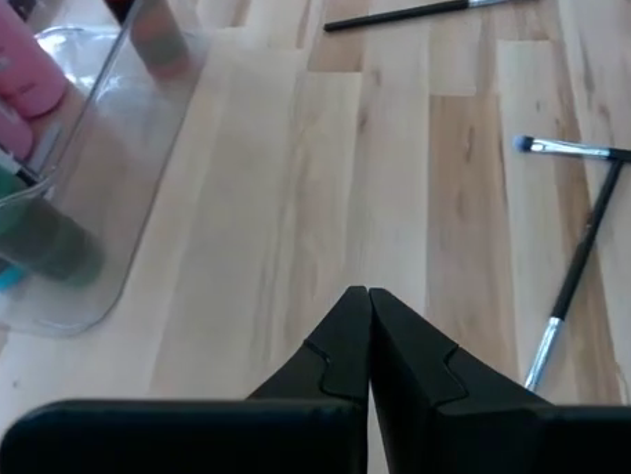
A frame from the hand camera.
Input: From the camera's viewpoint, is the spot at pixel (127,116) closer in than the brushes seen at (579,264)?
Output: no
Input: What is the distance between the camera and the spot at pixel (421,266)?
Output: It's roughly 23.5 centimetres from the lens.
Input: the spot at pixel (25,7) further from lens than the spot at pixel (475,134)
Output: yes
Input: Quick one: the spot at pixel (163,118) or the spot at pixel (511,140), which is farther out from the camera?
Output: The spot at pixel (163,118) lies farther out.
Input: The spot at pixel (557,43) — depth?
Output: 28.9 centimetres from the camera.
Input: How much distance lies between the spot at pixel (163,118) and the brushes seen at (579,264), point to point?
Output: They're about 26.5 centimetres apart.
